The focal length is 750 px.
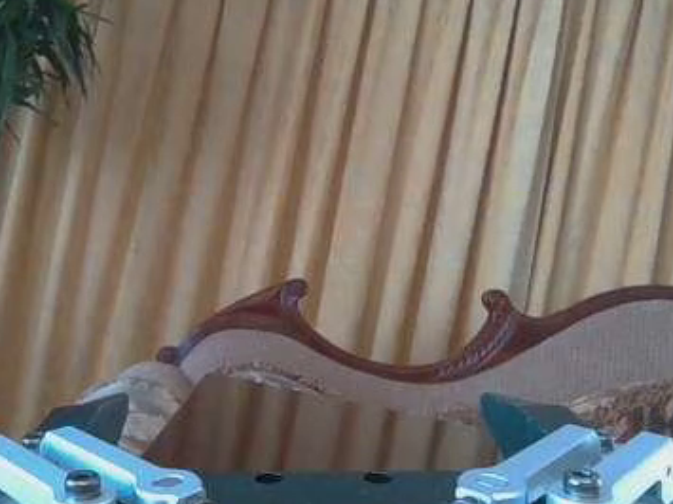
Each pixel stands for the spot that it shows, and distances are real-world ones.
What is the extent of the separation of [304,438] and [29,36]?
5.194ft

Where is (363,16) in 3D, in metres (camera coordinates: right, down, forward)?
(0.091, -0.836, 2.638)

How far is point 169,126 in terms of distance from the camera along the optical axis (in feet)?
8.521

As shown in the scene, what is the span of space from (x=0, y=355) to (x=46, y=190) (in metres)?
0.604

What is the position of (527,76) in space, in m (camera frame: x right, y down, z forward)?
(0.659, -0.610, 2.643)

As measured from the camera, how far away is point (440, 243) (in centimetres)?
263.2

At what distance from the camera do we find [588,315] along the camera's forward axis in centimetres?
215.2

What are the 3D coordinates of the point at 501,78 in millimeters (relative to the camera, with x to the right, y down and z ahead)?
(569, -605, 2642)

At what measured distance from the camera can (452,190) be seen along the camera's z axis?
2.631 meters

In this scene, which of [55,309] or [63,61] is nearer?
[63,61]

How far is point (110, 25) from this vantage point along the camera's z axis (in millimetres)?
2574

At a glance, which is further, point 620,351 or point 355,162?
point 355,162

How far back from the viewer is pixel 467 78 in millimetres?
2643

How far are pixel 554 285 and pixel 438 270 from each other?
419 mm

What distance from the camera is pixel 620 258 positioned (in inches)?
107.33

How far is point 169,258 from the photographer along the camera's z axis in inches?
102.73

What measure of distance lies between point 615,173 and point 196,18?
1.588 meters

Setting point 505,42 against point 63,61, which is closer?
point 63,61

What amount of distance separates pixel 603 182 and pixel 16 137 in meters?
2.082

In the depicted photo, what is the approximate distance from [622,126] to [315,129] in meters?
1.092

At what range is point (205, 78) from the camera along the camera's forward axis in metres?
2.605
